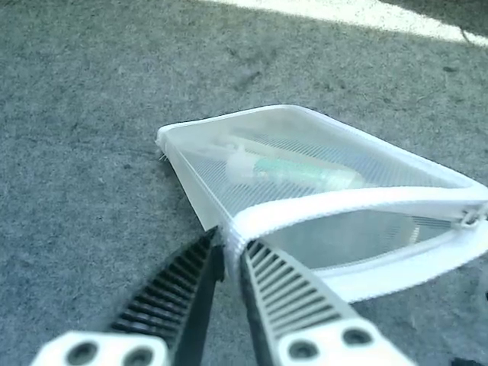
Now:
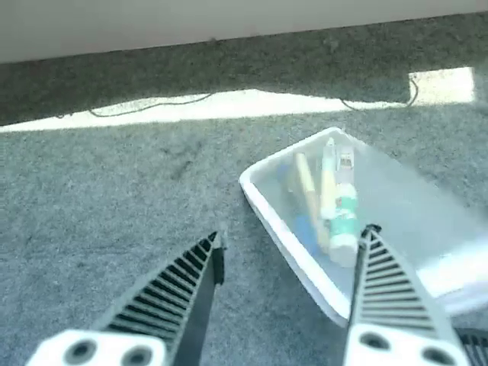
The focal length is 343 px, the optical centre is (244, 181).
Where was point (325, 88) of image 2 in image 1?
[444, 8]
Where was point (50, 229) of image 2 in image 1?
[97, 119]
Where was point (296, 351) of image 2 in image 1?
hidden
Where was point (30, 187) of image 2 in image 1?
[77, 64]
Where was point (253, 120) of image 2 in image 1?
[344, 33]
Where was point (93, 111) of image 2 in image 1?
out of view
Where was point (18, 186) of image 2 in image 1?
[63, 60]
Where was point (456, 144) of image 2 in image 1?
out of view
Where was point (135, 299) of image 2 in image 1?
on the gripper
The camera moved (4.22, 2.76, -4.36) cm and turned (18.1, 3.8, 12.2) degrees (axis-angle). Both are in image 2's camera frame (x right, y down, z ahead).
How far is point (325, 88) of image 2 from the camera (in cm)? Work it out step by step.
Same point in image 1: (444, 8)
Lens distortion: small
Without the rotation = (444, 8) rotated by (-18.1, -3.8, -12.2) degrees = (371, 102)
Disparity in x = 371 − 325 = 46 px
Pixels from centre = 371 − 244 = 127 px
Depth = (focal length × move right − pixels from centre × move ahead) ÷ disparity = (343 × 4.22 − 127 × (-4.36)) ÷ 46 = (1447.46 − (-553.72)) ÷ 46 = 2001.18 ÷ 46 = 43.5 cm
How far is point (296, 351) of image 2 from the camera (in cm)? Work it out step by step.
Same point in image 1: hidden, so can't triangulate
Estimated depth ≈ 28.0 cm
